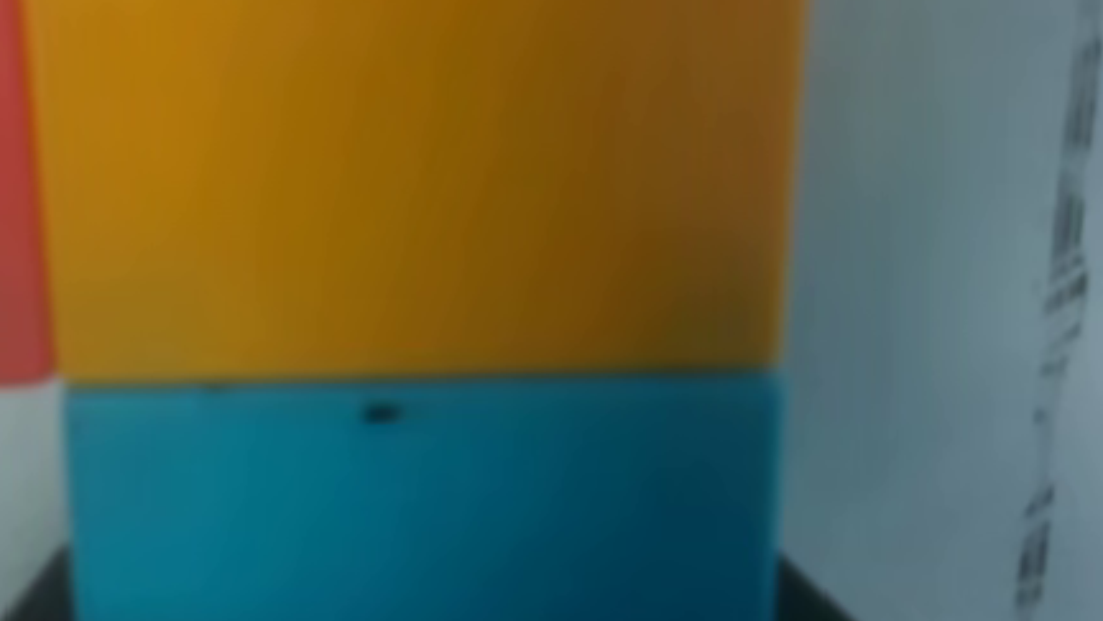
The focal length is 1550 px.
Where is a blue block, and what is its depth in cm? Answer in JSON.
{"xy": [389, 604], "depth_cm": 9.1}
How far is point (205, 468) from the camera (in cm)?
8.9
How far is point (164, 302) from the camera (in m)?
0.086
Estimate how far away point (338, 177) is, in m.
0.084
